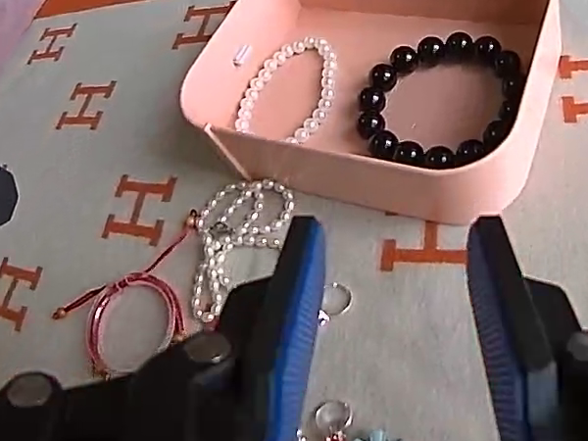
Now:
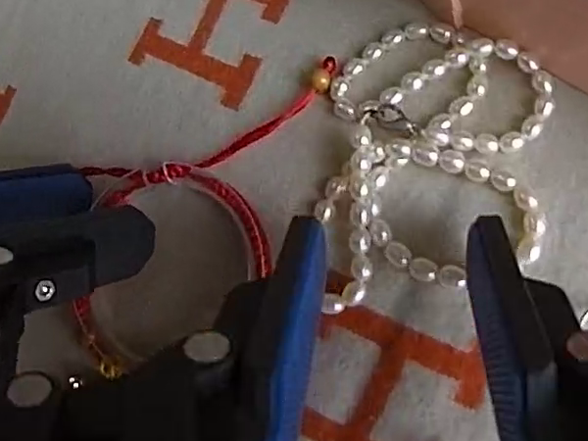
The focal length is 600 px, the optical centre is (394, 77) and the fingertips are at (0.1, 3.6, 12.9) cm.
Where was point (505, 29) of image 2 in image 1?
[268, 175]
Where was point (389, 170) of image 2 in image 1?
[224, 251]
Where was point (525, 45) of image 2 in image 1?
[277, 179]
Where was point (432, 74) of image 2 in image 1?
[237, 204]
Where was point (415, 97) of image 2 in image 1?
[231, 216]
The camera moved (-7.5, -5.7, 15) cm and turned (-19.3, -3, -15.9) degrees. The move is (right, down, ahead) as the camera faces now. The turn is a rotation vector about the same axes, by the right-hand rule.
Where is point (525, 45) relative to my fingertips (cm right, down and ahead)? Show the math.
Same point in image 1: (277, 179)
Lens distortion: small
With the camera's turn undone = (277, 179) rotated by (19.3, 3, 15.9) degrees = (313, -54)
Parallax in x = 313 - 525 = -212 px
Pixels from centre = 313 - 394 = -81 px
Depth = (focal length × move right - pixels from centre × move ahead) / parallax = (600 × (-7.5) - (-81) × 15) / (-212) = (-4500 - (-1215)) / (-212) = -3285 / (-212) = 15.5 cm
Right of the camera = (x - centre x) × depth / focal length = (525 - 394) × 15.5 / 600 = 3.4 cm
Down from the camera = (y - centre y) × depth / focal length = (45 - 77) × 15.5 / 600 = -0.8 cm
From the fingertips = (right, down, depth) - fingertips = (3.4, -0.8, 15.5) - (0.1, 3.6, 12.9) = (3.3, -4.4, 2.6) cm
Between the fingers? no
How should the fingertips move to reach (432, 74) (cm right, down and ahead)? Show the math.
Same point in image 1: (237, 204)
Lens distortion: too large to triangulate
Depth by eye ≈ 15.3 cm
Right of the camera = (x - centre x) × depth / focal length = (432 - 394) × 15.3 / 600 = 1.0 cm
Down from the camera = (y - centre y) × depth / focal length = (74 - 77) × 15.3 / 600 = -0.1 cm
From the fingertips = (right, down, depth) - fingertips = (1.0, -0.1, 15.3) - (0.1, 3.6, 12.9) = (0.9, -3.7, 2.4) cm
Between the fingers? no
